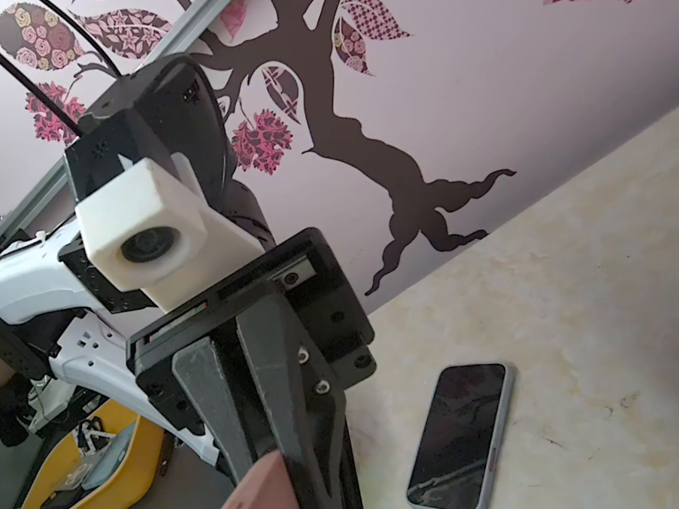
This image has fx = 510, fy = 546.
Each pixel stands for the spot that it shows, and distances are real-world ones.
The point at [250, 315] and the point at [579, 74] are 66.2 cm apart.
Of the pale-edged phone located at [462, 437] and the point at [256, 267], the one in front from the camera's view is the point at [256, 267].
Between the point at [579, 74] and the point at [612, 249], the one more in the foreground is the point at [612, 249].
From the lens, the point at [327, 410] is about 20.6 cm away.
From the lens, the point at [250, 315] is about 19.1 cm away.
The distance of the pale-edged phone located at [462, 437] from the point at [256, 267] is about 37.1 cm.
